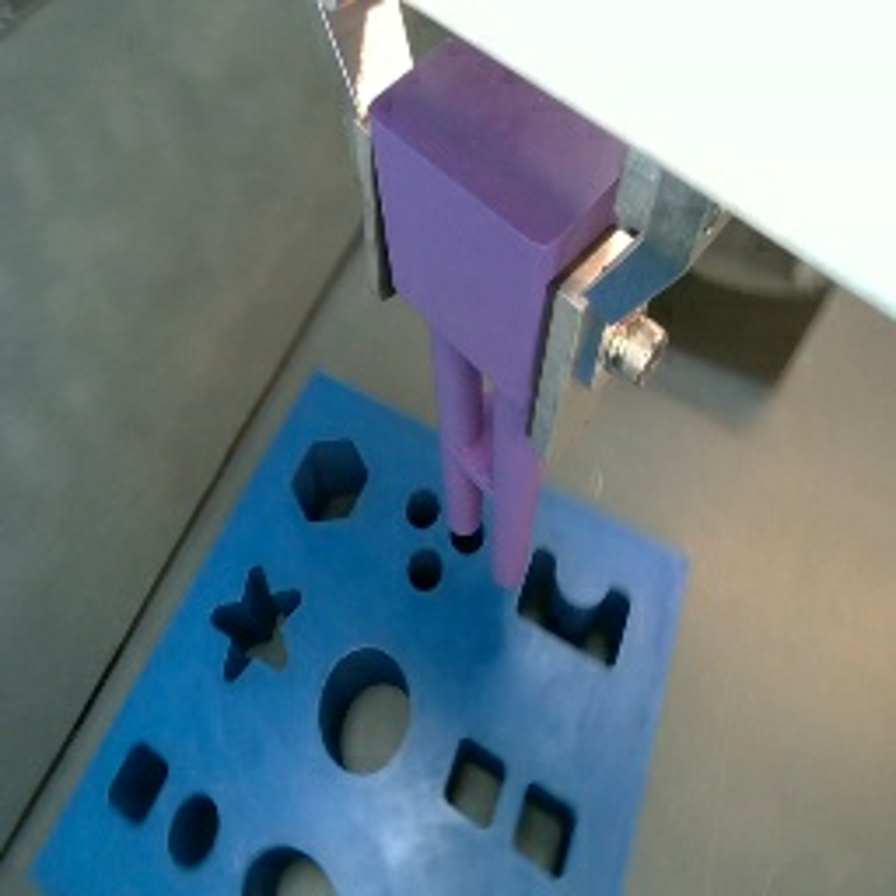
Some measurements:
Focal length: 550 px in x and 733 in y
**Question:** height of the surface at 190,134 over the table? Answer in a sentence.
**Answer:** The surface at 190,134 is 9.6 cm above the table.

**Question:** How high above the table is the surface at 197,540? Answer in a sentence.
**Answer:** The surface at 197,540 is 0.0 cm above the table.

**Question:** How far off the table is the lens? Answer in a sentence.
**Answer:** The camera is 31.1 cm above the table.

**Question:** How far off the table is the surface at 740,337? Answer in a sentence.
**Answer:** Relative to the table, the height of the surface at 740,337 is 2.5 cm.

